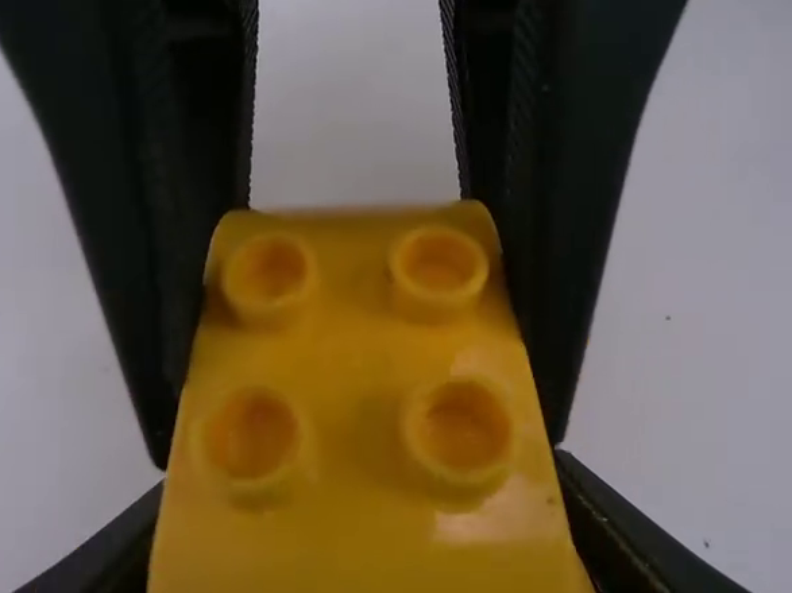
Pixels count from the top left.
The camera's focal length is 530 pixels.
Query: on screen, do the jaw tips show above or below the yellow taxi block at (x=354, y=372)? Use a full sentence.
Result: In the shot, the jaw tips are below the yellow taxi block at (x=354, y=372).
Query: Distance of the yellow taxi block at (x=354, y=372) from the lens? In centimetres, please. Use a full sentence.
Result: The estimated depth of the yellow taxi block at (x=354, y=372) from the camera is 5.0 centimetres.
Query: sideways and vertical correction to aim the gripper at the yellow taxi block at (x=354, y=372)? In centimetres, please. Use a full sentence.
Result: The horizontal and vertical correction to target the yellow taxi block at (x=354, y=372) is 0.2 centimetres to the left and 4.4 centimetres up.
